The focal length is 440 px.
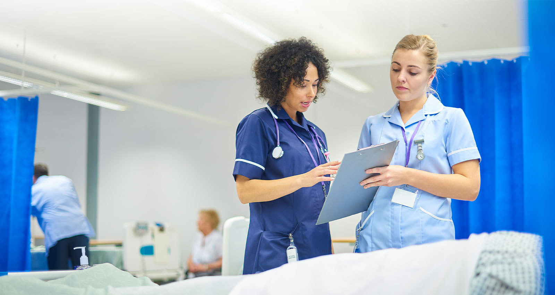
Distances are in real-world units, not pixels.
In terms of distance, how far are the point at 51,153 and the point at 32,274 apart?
612 centimetres

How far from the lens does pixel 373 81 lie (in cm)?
638

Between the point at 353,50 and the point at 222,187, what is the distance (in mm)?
2982

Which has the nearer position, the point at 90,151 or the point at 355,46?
the point at 355,46

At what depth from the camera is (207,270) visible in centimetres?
570

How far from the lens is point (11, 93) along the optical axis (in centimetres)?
433

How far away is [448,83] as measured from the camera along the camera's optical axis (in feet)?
15.1

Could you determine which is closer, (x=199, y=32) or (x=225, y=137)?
(x=199, y=32)

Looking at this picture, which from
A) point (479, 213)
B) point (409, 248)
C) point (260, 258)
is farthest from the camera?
point (479, 213)

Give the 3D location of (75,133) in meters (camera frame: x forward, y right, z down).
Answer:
(7.62, -3.52, -0.25)

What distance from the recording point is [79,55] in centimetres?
611

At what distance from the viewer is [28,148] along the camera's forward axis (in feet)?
14.3

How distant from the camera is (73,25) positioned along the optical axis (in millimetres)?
5035

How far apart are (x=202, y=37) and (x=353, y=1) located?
1.97m

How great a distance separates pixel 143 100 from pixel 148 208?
228 centimetres

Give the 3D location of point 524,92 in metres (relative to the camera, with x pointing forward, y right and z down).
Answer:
(1.15, 0.65, -0.15)

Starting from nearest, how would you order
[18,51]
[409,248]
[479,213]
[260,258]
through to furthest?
[409,248]
[260,258]
[479,213]
[18,51]

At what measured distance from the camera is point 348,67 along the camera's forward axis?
21.5ft

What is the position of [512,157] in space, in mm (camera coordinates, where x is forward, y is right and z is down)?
(4445, 2392, 104)

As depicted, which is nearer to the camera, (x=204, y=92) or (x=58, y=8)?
(x=58, y=8)

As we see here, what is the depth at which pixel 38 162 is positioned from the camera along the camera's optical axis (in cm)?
718

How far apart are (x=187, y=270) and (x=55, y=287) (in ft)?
17.2

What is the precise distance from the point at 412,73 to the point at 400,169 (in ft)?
1.21
